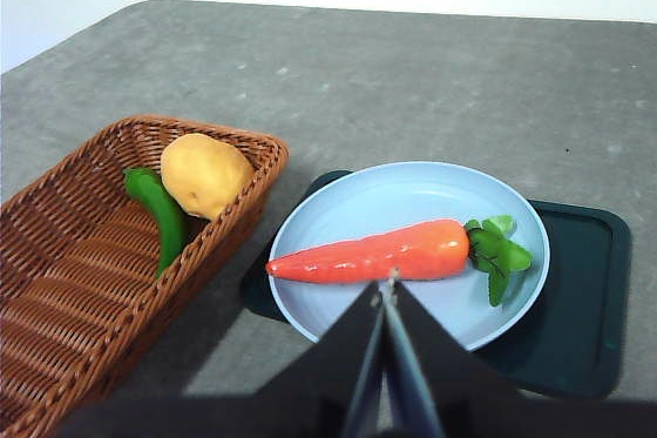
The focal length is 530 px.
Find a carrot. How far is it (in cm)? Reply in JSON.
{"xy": [428, 249], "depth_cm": 35.8}
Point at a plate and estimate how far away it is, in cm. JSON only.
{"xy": [381, 199], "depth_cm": 44.5}
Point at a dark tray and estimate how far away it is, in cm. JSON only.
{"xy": [564, 349], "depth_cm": 33.2}
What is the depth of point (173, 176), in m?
0.425
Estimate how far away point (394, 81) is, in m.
0.632
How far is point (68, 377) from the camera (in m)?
0.287
